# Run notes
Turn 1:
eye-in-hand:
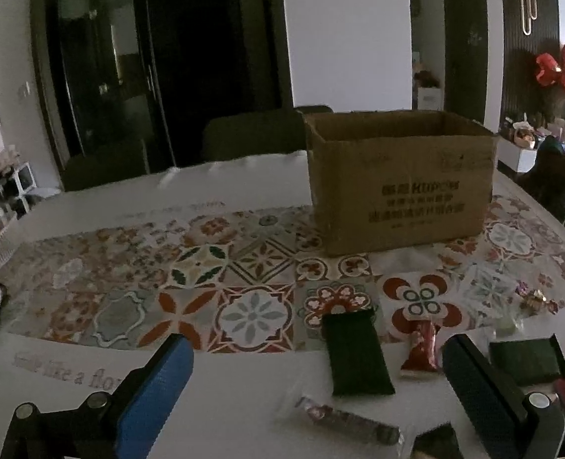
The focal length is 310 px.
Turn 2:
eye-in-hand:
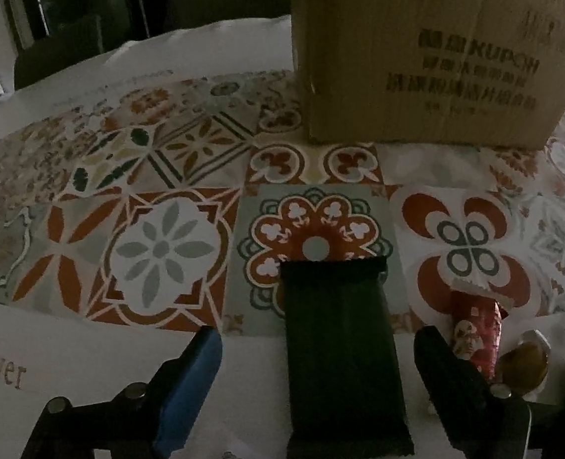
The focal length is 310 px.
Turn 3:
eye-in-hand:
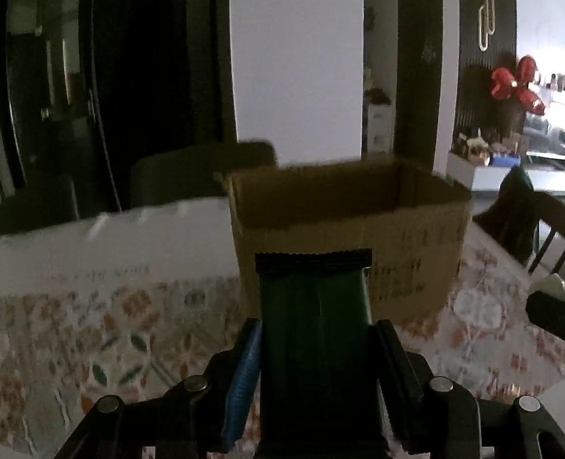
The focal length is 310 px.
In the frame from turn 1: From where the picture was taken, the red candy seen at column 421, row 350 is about 224 mm away.
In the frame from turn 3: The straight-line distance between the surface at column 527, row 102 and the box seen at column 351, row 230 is 2599 mm.
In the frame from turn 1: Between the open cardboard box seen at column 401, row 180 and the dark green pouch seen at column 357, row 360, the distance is 197 mm.
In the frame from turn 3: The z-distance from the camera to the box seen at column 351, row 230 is 239 mm.
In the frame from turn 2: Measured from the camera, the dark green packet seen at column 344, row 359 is 119 mm away.
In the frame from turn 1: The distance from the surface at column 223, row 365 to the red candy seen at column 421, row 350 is 180 mm.
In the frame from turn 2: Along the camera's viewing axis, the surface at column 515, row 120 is 182 mm out.
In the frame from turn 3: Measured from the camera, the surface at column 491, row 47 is 1757 mm away.
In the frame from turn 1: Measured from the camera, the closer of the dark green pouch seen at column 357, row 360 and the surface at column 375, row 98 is the dark green pouch seen at column 357, row 360.
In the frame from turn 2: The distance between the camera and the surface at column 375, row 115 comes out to 192 mm.
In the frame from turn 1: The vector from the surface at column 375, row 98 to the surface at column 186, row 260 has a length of 1305 mm.
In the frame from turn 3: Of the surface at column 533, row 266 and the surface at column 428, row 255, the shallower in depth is the surface at column 428, row 255.
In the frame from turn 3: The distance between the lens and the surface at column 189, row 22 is 1175 mm.
